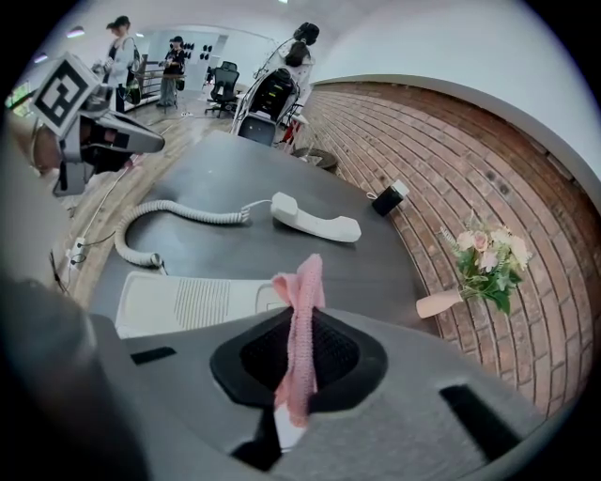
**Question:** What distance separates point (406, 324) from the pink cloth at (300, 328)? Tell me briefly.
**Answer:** 34.0 cm

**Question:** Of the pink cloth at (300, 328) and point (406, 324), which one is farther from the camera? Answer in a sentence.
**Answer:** It's point (406, 324).

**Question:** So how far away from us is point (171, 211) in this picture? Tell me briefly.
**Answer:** 17.1 cm, roughly.

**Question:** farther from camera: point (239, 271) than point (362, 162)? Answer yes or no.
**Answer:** no

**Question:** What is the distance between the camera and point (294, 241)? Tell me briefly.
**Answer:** Close to 25.7 cm.

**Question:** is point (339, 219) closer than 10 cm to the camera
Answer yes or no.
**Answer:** no

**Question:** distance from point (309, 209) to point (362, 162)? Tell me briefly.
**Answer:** About 79.5 cm.

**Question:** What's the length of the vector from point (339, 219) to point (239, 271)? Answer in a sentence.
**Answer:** I get 22.4 cm.

